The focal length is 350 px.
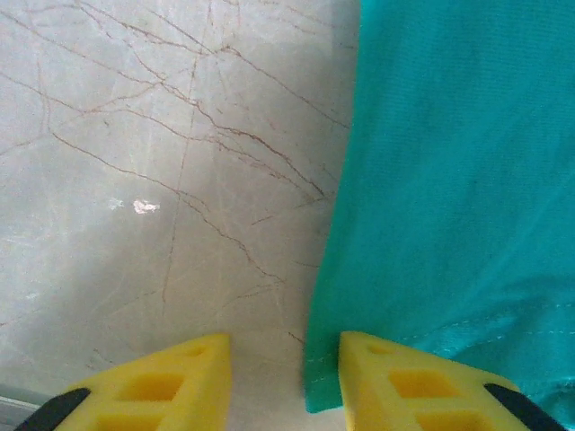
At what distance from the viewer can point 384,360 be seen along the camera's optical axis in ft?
0.238

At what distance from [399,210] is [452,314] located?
0.033 m

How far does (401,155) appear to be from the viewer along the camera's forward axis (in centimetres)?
7.6

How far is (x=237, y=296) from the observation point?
0.281 ft

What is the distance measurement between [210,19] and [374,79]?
0.034 m

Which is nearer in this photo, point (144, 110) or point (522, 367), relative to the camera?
point (144, 110)

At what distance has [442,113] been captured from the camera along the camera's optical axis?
7.4 centimetres

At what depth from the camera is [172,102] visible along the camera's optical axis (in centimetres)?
7.1

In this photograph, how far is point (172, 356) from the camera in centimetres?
7.5

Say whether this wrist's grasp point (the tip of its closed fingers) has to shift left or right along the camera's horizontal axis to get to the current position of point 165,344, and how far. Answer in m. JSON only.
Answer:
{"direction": "left", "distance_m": 0.030}

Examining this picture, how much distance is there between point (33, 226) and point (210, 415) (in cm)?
5.6

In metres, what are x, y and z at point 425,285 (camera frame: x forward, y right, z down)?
(0.086, 0.035, 0.017)

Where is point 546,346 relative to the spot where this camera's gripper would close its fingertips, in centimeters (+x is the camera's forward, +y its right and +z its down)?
(0.1, 7.0, 0.0)

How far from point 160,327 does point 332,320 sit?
0.043 m

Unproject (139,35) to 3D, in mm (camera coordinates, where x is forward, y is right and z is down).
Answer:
(67, -27, -35)

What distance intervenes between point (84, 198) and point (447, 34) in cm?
8.3

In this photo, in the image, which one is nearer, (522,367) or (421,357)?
(421,357)

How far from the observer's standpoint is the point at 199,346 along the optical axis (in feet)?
0.264

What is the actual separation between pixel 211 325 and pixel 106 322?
2.6 centimetres

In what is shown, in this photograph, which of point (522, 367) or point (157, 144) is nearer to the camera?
point (157, 144)

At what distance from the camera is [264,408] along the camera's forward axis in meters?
0.097

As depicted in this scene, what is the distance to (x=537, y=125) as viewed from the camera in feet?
0.251

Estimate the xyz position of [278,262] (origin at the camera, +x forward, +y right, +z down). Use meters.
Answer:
(0.083, -0.001, 0.011)

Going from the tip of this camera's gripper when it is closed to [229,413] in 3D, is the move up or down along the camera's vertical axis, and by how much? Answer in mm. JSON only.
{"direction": "down", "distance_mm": 19}

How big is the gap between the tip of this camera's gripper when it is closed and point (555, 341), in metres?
0.072
